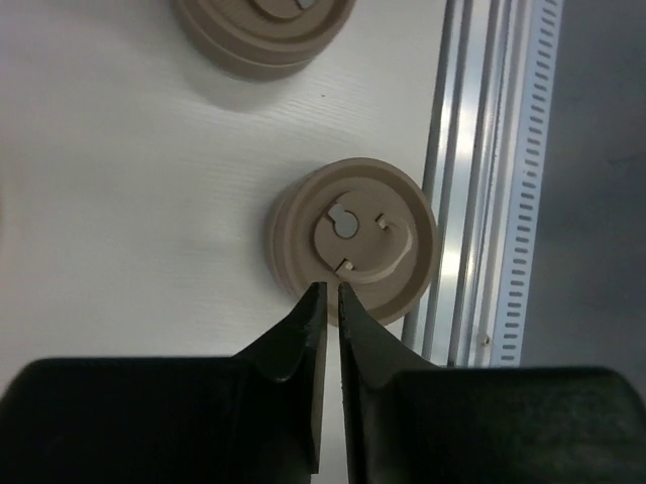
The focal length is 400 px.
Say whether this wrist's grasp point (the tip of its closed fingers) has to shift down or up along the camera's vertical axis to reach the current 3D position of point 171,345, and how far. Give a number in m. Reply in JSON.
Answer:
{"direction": "down", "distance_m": 0.054}

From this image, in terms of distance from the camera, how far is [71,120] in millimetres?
252

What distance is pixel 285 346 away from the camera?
0.286ft

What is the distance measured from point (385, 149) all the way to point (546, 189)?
0.189 m

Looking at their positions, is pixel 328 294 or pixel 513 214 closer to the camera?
pixel 328 294

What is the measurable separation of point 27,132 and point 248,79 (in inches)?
5.78

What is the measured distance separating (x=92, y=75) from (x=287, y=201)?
152mm

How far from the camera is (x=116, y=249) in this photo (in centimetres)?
26.5

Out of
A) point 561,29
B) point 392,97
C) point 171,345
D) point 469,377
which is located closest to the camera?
point 469,377

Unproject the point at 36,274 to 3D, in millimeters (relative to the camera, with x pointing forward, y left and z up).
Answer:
(249, 186, -21)

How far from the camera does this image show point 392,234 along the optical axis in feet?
0.887

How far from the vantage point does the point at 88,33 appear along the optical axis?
0.829 ft

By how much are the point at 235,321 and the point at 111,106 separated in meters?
0.172

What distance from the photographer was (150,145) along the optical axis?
0.270m

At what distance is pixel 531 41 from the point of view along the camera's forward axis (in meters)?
0.386

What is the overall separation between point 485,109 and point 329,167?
20.5 cm

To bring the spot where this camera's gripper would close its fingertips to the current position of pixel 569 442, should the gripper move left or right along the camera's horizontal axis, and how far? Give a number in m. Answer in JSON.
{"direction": "right", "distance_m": 0.018}

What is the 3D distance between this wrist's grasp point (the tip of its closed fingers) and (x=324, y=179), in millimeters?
120

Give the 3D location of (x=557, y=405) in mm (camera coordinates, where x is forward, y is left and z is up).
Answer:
(32, -19, -13)

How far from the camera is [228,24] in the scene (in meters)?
0.226

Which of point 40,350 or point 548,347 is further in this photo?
point 548,347

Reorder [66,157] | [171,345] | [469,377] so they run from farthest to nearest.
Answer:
1. [171,345]
2. [66,157]
3. [469,377]

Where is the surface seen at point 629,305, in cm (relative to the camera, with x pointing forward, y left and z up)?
(45.7, -35.3, -7.3)

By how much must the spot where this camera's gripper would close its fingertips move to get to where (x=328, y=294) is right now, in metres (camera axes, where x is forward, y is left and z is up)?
(0.109, 0.001, -0.015)

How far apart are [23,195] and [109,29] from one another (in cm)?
12.1

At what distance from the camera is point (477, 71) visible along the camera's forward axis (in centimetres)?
36.6

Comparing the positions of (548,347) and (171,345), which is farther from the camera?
(548,347)
